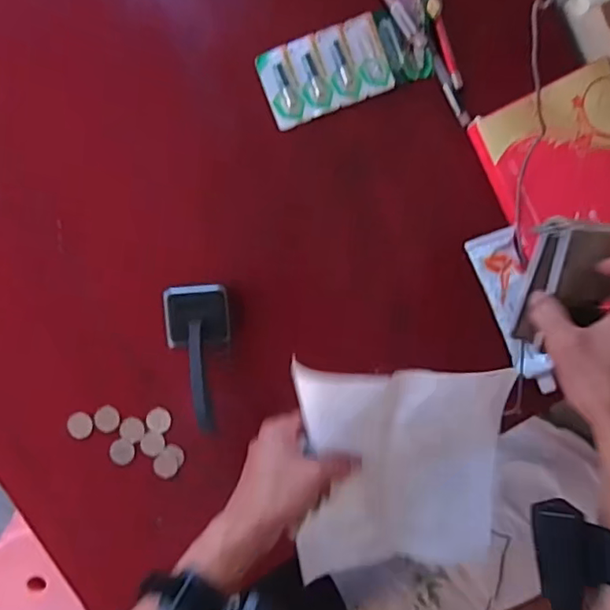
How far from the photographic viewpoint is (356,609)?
872 mm

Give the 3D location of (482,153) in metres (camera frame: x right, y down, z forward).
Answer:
(0.182, -0.154, 0.567)

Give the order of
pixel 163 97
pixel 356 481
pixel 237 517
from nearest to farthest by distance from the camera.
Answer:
1. pixel 237 517
2. pixel 356 481
3. pixel 163 97

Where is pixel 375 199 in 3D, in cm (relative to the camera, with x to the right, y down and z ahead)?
(7.4, -11.0, 58.9)

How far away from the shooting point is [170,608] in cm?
37.7

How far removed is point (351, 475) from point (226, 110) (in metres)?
0.38

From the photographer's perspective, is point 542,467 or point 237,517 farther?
point 542,467

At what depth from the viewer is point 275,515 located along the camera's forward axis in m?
0.45

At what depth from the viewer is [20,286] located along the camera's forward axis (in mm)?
585

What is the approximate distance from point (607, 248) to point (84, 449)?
1.719ft

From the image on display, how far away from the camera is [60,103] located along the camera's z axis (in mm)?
577

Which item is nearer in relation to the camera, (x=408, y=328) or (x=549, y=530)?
(x=549, y=530)

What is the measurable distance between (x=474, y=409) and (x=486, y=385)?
33 mm

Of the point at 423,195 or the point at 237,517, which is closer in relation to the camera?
the point at 237,517

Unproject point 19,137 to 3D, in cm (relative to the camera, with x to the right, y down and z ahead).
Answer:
(-28.2, -16.6, 57.6)

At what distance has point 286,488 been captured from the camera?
455 mm

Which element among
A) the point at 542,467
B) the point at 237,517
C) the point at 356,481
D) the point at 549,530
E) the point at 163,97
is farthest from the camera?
the point at 542,467

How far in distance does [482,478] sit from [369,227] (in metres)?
0.28

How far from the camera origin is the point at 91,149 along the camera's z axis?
58.3 centimetres

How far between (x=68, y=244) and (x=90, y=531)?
30.0 cm

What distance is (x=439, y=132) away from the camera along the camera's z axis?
0.57 meters

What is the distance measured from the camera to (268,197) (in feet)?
1.96

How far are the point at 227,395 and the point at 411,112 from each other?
352mm
